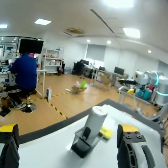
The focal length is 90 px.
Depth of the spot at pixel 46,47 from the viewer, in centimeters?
410.4 cm
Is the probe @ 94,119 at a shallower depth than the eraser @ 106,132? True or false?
true
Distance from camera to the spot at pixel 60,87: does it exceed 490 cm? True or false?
false
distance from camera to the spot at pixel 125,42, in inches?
136.2 in
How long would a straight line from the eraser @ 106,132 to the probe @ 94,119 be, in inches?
8.7 in
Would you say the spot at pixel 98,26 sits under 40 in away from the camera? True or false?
false
